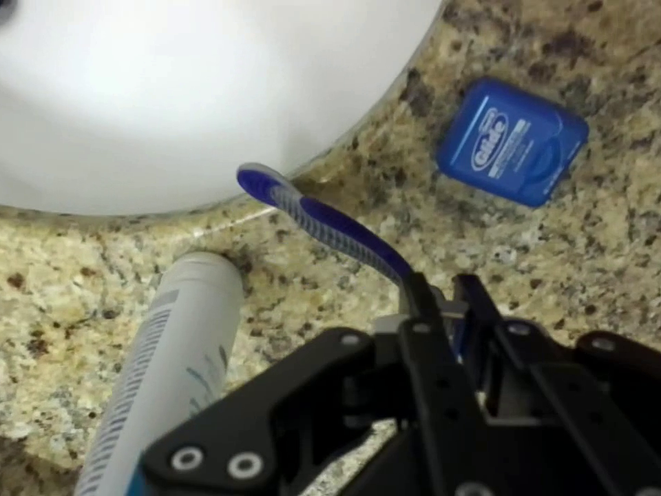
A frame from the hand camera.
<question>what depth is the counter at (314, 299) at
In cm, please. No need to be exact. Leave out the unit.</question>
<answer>25</answer>
